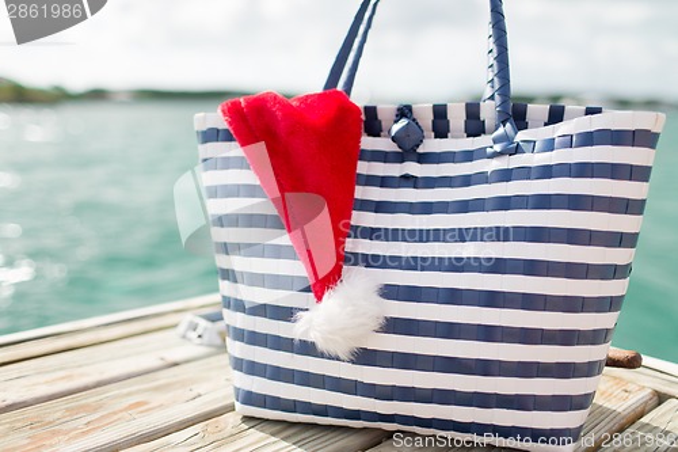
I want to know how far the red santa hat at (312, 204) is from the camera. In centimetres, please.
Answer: approximately 97.3 centimetres
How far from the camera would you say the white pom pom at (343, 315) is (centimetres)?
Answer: approximately 92.8 centimetres
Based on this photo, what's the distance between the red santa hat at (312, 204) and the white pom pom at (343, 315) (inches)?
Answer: approximately 4.7 inches
